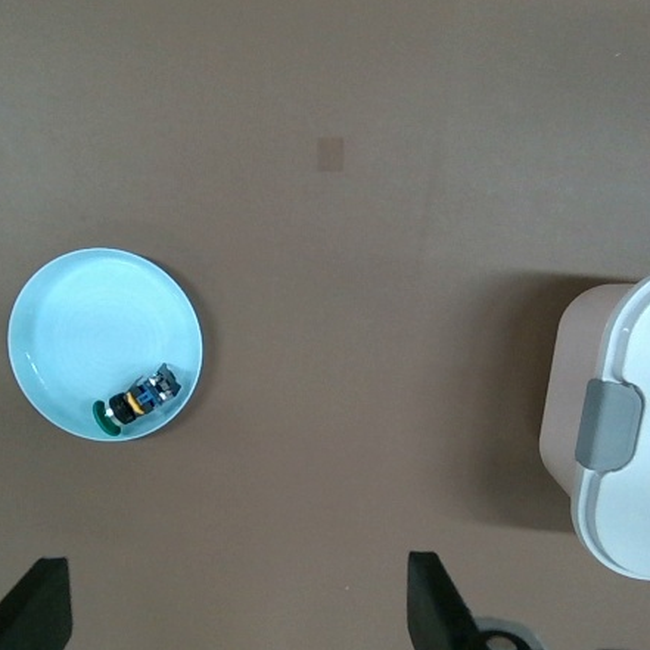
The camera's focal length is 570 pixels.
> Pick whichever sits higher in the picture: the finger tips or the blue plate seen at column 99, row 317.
In the picture, the blue plate seen at column 99, row 317 appears higher than the finger tips.
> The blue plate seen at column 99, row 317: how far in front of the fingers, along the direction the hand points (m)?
Measured along the approach axis, the fingertips are short of the blue plate by 0.389 m.
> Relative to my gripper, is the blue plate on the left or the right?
From the hand's current position, the blue plate is to the left.
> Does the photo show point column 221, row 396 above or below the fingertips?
In the photo, point column 221, row 396 is above the fingertips.
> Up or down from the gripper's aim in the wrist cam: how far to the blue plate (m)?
On the wrist cam picture, the blue plate is away from where the fingers aim, vertically, by 0.059 m up.
